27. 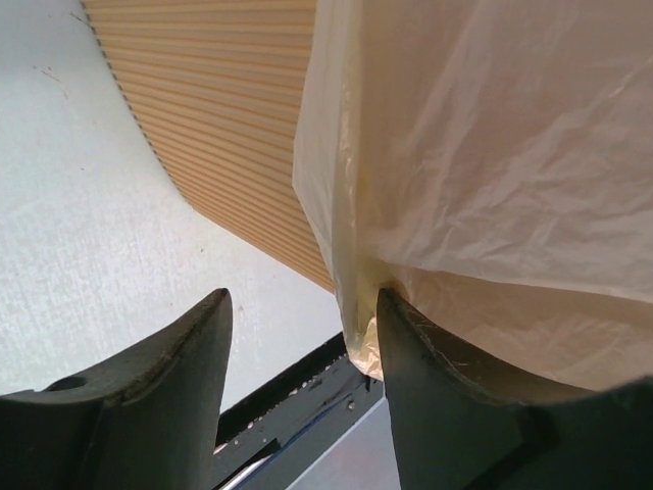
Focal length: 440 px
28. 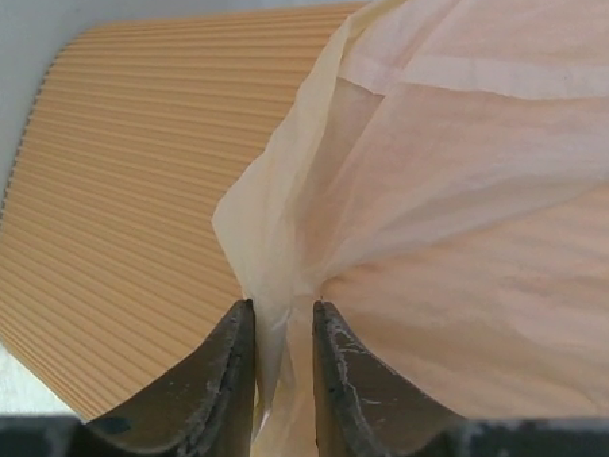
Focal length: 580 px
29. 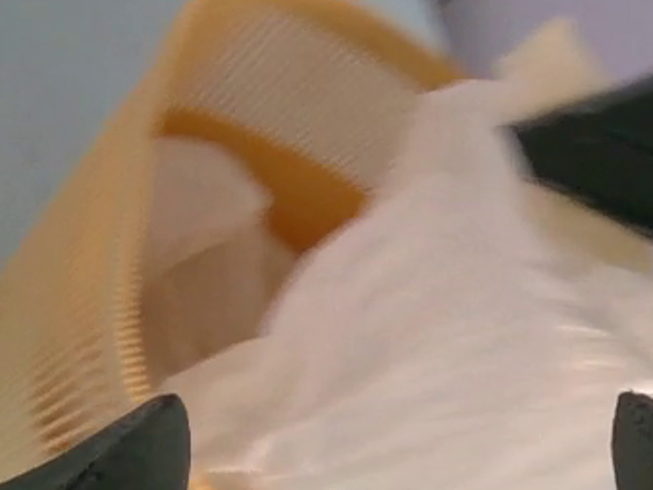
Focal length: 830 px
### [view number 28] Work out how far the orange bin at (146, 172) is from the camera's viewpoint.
217 mm

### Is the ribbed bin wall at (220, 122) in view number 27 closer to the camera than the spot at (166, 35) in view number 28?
Yes

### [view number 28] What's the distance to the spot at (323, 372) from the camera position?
99 mm

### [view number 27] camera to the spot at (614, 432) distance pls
40 mm

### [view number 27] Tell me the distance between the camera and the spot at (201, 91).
175 mm

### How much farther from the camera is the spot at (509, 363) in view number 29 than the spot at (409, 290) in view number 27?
85 mm

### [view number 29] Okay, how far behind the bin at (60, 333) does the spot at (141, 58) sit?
372 mm

